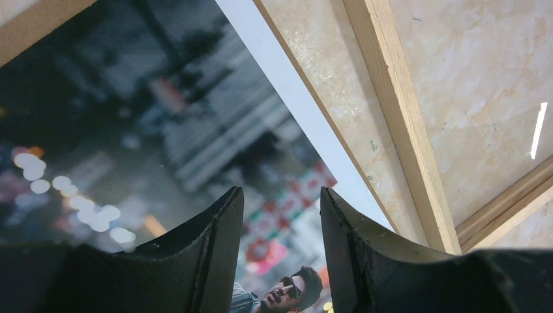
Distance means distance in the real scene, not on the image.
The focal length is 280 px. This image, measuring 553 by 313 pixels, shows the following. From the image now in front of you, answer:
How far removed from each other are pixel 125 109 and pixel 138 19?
4.5 cm

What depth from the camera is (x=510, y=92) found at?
24.1 centimetres

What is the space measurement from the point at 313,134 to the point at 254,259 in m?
0.097

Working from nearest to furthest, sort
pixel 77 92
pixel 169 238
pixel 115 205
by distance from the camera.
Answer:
pixel 169 238, pixel 77 92, pixel 115 205

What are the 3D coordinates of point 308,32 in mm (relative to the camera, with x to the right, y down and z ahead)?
(17, -76, 171)

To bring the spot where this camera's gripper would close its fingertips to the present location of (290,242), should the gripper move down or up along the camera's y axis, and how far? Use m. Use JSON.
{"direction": "down", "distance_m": 0.043}

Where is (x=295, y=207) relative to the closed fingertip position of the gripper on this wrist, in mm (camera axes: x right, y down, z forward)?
(10, 16, 48)

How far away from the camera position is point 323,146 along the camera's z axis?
7.51 inches

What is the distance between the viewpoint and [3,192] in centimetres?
13.9

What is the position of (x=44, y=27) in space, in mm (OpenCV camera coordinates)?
(-109, -59, 128)

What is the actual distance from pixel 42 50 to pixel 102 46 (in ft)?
0.083

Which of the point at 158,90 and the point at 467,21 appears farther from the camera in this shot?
the point at 467,21

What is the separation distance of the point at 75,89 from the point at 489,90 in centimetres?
29.1

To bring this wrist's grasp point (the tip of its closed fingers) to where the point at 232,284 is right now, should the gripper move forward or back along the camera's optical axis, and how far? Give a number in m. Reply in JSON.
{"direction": "back", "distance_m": 0.033}

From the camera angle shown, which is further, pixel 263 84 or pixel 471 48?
pixel 471 48

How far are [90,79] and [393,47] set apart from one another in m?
0.170

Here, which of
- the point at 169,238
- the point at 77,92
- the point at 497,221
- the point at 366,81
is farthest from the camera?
the point at 497,221

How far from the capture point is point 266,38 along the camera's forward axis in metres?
0.159

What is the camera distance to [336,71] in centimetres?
18.4

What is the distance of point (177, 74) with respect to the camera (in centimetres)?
15.0

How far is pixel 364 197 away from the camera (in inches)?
8.42

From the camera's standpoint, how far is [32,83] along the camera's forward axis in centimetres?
13.2

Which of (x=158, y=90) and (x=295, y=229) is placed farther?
(x=295, y=229)

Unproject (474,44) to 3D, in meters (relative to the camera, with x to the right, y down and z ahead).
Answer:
(0.149, -0.086, 0.214)

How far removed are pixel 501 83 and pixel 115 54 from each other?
0.285 m

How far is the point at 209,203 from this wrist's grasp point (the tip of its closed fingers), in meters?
0.053

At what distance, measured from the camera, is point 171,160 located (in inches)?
6.38
